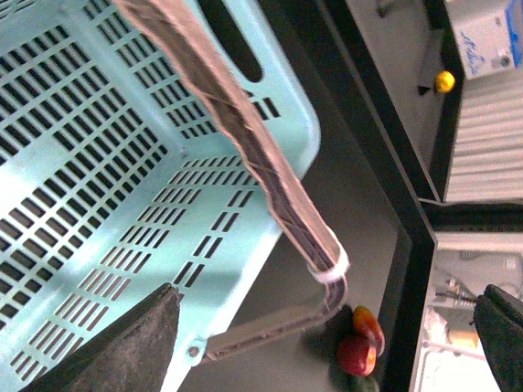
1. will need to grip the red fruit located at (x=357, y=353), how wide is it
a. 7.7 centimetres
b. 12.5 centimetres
a.
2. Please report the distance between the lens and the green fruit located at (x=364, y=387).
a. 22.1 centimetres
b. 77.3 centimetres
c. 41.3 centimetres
b.
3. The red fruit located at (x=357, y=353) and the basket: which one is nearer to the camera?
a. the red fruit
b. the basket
b.
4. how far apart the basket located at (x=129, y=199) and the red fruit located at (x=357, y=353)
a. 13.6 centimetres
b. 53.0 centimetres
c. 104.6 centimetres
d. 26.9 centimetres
b.
